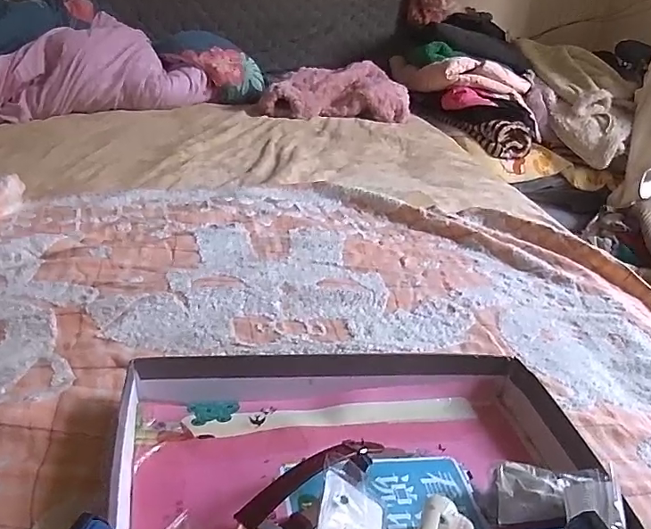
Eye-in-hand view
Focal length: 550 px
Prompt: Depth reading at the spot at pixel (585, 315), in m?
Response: 0.597

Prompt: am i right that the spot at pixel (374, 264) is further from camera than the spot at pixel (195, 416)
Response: Yes.

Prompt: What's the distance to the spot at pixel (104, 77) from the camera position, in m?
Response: 1.300

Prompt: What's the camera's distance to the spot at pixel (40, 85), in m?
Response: 1.243

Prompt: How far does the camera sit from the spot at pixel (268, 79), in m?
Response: 1.552

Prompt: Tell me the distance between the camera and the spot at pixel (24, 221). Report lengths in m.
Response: 0.642

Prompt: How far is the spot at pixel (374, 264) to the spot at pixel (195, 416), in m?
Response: 0.329

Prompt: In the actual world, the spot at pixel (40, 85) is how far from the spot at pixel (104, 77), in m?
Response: 0.172

